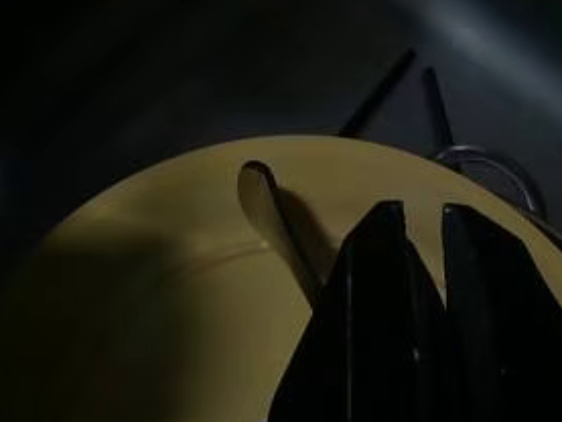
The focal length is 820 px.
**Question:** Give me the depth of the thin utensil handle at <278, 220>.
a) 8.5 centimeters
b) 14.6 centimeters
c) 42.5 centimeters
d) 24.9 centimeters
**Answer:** d) 24.9 centimeters

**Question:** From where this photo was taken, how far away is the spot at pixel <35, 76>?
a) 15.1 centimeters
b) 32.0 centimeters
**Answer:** b) 32.0 centimeters

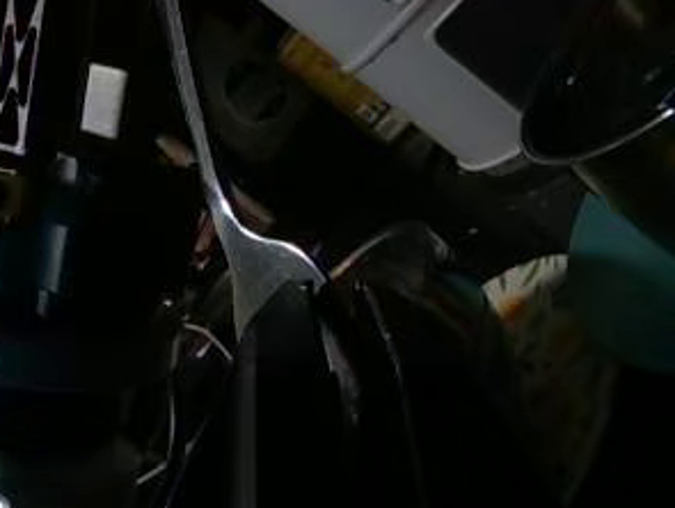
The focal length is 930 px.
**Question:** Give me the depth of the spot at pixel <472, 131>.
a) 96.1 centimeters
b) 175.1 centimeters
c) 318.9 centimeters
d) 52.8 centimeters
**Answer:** d) 52.8 centimeters

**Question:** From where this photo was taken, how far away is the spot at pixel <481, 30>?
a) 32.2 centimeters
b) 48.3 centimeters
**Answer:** b) 48.3 centimeters

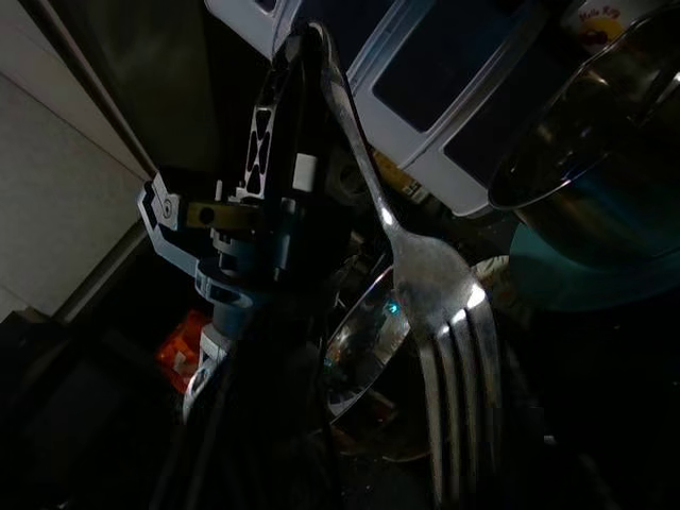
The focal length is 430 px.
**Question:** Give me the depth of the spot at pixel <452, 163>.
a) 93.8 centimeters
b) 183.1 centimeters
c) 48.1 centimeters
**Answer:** c) 48.1 centimeters

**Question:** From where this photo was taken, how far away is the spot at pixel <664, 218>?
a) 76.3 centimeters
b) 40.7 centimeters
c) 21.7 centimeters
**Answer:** c) 21.7 centimeters

